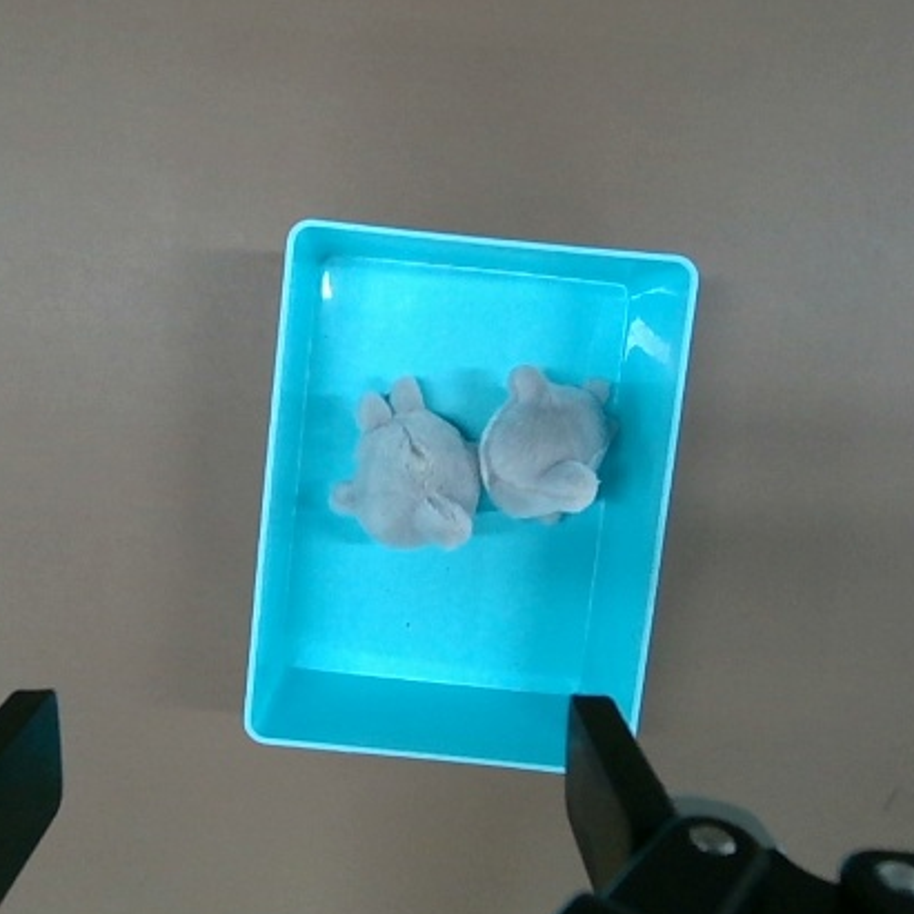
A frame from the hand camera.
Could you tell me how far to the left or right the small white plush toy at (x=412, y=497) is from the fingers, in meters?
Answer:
0.038 meters right.
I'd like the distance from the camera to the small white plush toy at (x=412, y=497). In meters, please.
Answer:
0.546 meters.
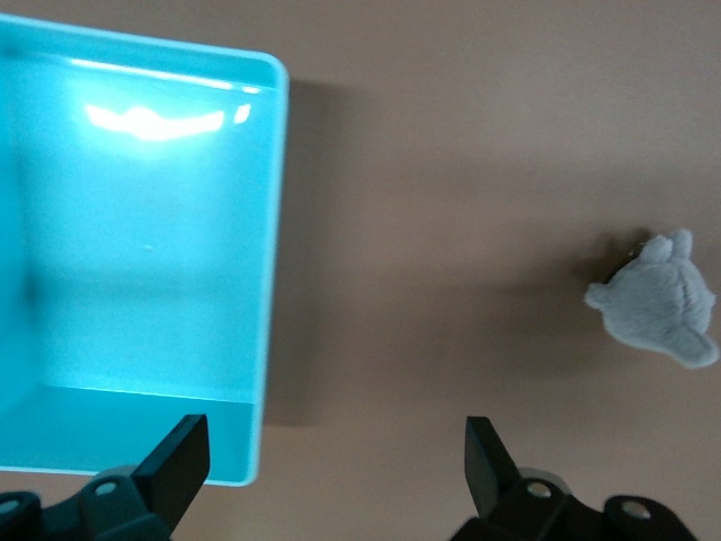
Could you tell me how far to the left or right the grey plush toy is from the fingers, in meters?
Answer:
0.266 meters right.
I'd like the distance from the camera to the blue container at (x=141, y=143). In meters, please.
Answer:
0.362 meters.
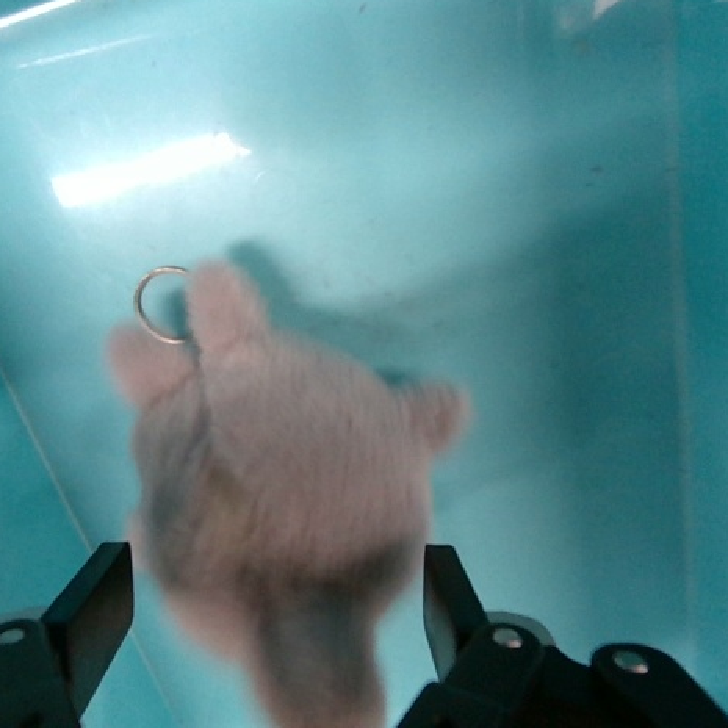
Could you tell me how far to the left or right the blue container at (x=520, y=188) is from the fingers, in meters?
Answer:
0.069 meters right.
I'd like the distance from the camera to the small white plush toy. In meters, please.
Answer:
0.159 meters.
